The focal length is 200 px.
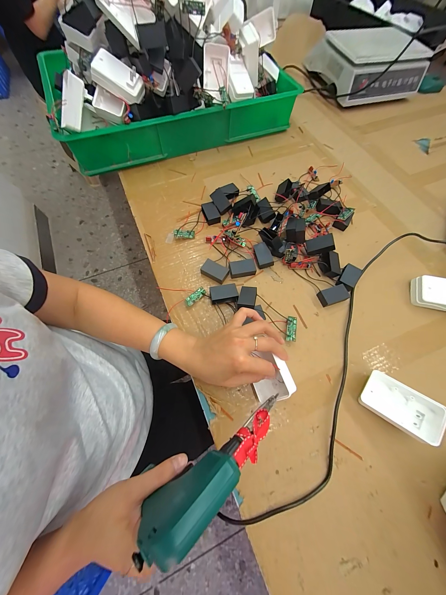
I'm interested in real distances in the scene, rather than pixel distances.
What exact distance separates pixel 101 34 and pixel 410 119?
0.90 m

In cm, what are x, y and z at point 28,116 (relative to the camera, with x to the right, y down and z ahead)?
(-174.1, -162.0, 181.8)

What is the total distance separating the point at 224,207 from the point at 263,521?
52.2 centimetres

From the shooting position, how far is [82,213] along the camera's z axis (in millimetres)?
1405

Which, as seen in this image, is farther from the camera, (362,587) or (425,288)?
(425,288)

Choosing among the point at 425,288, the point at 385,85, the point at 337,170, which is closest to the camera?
the point at 425,288

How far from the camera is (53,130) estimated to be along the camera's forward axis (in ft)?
1.32

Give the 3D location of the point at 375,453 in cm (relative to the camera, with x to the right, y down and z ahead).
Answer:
(21.9, 22.4, 29.2)

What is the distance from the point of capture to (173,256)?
412 millimetres

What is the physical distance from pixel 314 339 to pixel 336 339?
3.9 centimetres

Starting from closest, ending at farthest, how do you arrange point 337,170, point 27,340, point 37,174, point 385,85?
point 27,340 < point 337,170 < point 385,85 < point 37,174

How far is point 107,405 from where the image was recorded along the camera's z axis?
11.81 inches

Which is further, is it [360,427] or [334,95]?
[334,95]

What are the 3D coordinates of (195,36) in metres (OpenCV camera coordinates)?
(-0.057, -0.550, 0.429)

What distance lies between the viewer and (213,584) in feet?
2.41

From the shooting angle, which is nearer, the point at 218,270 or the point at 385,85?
the point at 218,270

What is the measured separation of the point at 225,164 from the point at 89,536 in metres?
0.68

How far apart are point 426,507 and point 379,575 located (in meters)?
0.10

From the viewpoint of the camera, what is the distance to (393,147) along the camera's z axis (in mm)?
597

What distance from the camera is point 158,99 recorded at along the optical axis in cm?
45.3

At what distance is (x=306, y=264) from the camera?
0.41 meters

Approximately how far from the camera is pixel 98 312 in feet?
0.99

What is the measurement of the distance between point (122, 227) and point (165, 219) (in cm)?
109.4
